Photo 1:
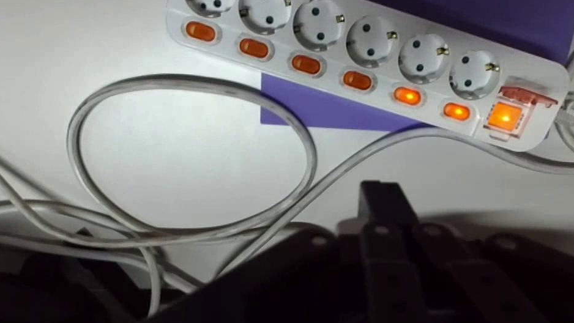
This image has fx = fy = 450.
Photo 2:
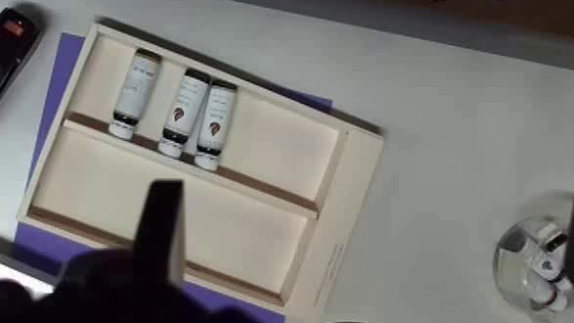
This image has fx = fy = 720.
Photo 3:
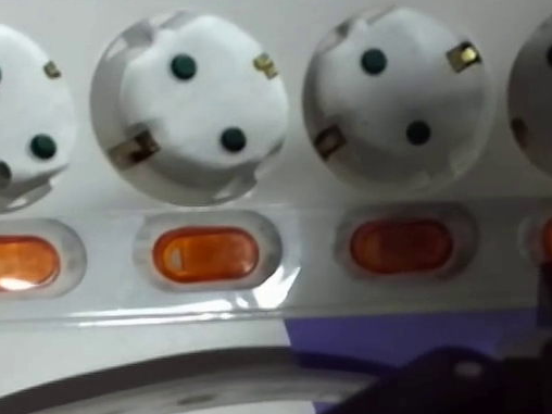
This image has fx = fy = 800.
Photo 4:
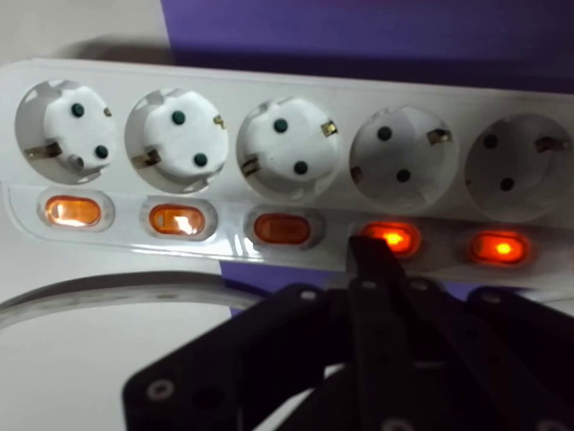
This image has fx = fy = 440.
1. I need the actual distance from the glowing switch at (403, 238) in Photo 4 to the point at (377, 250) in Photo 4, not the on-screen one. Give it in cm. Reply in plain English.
My estimate is 2.2 cm.
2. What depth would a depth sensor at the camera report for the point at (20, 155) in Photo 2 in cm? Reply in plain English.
Somewhere near 61.0 cm.
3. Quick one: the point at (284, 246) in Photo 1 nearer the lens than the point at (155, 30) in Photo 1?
yes
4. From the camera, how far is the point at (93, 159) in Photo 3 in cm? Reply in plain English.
About 17.4 cm.
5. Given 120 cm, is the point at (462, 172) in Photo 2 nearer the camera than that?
yes
